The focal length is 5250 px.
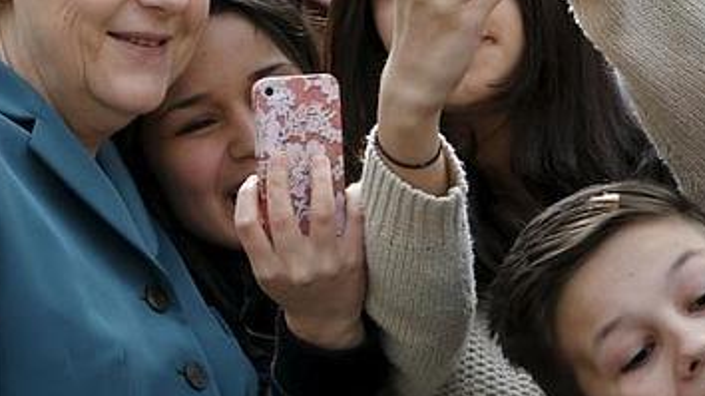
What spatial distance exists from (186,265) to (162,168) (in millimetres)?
201

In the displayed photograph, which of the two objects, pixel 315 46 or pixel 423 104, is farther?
pixel 315 46

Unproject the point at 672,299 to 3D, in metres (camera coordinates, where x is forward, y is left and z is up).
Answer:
(6.30, -0.38, -0.12)

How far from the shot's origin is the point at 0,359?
6210 mm

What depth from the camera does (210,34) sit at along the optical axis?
739 centimetres

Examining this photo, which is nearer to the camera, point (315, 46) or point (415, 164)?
point (415, 164)

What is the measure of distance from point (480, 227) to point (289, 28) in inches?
20.5

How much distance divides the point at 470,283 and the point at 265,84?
0.38 m

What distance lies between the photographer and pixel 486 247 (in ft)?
23.4

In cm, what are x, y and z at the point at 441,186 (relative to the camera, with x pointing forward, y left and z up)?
(641, -11, 1)

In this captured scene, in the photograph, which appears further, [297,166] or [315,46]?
[315,46]

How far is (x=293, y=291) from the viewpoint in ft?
21.0

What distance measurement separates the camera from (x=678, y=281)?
20.8ft

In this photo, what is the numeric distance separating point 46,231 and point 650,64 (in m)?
0.81

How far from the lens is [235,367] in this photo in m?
6.91

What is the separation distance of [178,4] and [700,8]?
68 centimetres

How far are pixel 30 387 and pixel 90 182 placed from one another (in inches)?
21.2

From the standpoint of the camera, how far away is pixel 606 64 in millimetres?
7424

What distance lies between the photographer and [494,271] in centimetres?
710

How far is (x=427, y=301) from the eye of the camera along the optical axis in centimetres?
652

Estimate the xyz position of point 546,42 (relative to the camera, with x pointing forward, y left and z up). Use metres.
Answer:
(7.31, -0.27, 0.22)
